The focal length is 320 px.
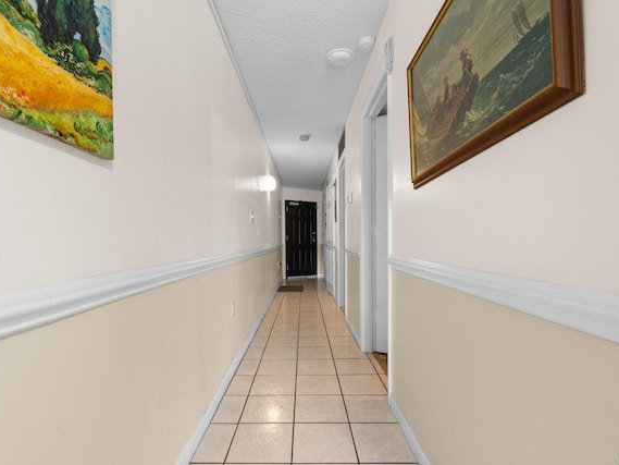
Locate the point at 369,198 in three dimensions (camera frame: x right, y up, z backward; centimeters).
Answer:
(54, 31, -290)

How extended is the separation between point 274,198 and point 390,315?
4.09 metres

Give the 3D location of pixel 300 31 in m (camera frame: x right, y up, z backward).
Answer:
(-0.06, 1.36, -2.13)

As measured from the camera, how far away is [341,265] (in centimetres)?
448

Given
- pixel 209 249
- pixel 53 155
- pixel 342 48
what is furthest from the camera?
pixel 342 48

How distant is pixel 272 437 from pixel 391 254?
1179mm

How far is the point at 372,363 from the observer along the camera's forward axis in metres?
2.61

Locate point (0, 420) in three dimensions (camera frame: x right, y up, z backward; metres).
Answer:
(-0.56, -0.34, -0.56)

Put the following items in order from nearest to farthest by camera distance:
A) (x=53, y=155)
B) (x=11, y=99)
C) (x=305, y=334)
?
(x=11, y=99)
(x=53, y=155)
(x=305, y=334)

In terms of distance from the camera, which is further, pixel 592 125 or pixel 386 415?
pixel 386 415

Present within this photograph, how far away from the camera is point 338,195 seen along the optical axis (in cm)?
470

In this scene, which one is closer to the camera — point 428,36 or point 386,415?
point 428,36

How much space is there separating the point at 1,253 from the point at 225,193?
1.66 m

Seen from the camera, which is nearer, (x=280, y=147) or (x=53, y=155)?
(x=53, y=155)

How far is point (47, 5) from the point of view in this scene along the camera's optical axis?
0.64 m

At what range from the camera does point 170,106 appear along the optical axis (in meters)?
1.30

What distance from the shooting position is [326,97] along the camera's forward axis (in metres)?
3.21

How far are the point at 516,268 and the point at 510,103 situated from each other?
41 cm

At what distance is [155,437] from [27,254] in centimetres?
86

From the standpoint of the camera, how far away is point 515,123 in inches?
31.0

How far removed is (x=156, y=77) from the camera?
118 cm

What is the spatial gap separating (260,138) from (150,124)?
2.98 m

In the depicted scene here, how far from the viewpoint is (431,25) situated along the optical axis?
4.24ft
